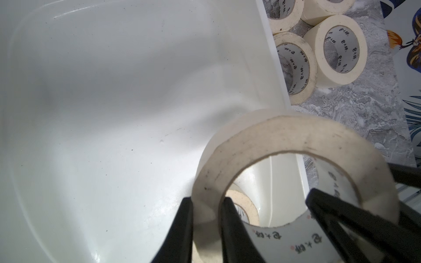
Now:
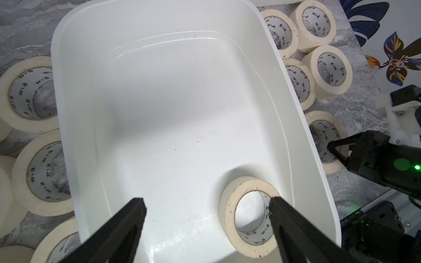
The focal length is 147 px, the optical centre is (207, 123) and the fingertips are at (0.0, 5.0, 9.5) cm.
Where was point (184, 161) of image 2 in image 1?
[143, 164]
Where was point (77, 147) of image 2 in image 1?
out of view
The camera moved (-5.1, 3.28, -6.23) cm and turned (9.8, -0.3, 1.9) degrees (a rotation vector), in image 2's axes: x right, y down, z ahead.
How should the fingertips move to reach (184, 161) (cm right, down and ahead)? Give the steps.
In image 1: (143, 164)
Lens distortion: small
Corrected for the turn = (143, 164) rotated by (-9.8, 0.3, -1.9) degrees = (142, 195)
Disparity in x = 142 - 184 = -42 px
Pixels from centre = 142 - 207 = -65 px
Depth = (focal length * move right - pixels from centre * move ahead) / disparity = (147 * (-5.1) - (-65) * (-6.23)) / (-42) = (-749.7 - 404.95) / (-42) = -1154.65 / (-42) = 27.5 cm
Right of the camera: about -4.2 cm
Down from the camera: about 6.7 cm
From the fingertips = (right, down, depth) - fingertips = (-4.2, 6.7, 27.5) - (0.0, 5.0, 9.5) = (-4.2, 1.7, 18.0) cm
Between the fingers? no
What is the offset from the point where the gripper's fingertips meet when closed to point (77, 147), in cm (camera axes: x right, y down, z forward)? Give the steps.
In image 1: out of view, so can't triangulate
Depth: about 17.9 cm
Right of the camera: about -15.8 cm
Down from the camera: about 2.7 cm
From the fingertips = (right, down, depth) - fingertips = (-15.8, 2.7, 17.9) - (0.0, 5.0, 9.5) = (-15.8, -2.3, 8.4) cm
Between the fingers? no
